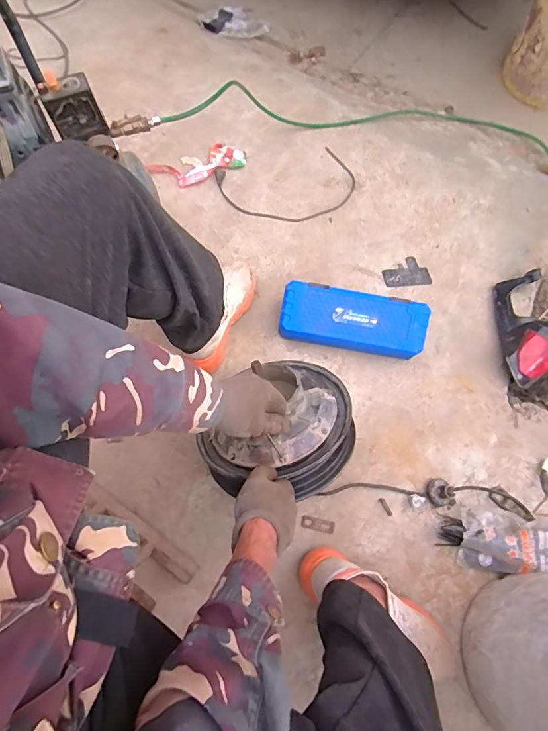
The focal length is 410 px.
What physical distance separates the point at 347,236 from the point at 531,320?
0.47 metres

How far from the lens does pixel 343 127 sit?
118.0cm

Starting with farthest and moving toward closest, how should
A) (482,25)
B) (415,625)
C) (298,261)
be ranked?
(482,25) > (298,261) > (415,625)

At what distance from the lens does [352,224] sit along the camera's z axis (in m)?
1.05

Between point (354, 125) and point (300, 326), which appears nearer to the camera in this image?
point (300, 326)

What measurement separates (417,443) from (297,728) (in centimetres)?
55.6

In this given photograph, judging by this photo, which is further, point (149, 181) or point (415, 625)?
point (149, 181)

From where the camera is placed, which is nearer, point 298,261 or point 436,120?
point 298,261

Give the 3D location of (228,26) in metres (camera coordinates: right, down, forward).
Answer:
(-0.150, -1.109, 1.341)

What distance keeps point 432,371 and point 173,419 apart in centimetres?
64.4

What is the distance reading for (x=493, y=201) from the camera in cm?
110.5

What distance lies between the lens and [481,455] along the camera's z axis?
824 mm

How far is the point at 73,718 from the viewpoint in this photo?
0.968 feet

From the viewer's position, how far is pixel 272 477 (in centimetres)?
58.3

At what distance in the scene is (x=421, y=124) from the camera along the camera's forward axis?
4.079ft

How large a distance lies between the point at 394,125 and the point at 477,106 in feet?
0.99

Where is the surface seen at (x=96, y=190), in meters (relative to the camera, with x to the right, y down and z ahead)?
(-0.171, -0.169, 0.395)

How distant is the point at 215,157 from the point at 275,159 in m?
0.16

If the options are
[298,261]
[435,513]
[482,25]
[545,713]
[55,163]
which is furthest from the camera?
[482,25]

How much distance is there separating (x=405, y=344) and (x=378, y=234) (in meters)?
0.35

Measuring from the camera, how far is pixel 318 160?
1.12 metres

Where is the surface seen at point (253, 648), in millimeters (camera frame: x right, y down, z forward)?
(-16, 225, 327)

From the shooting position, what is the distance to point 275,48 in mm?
1345
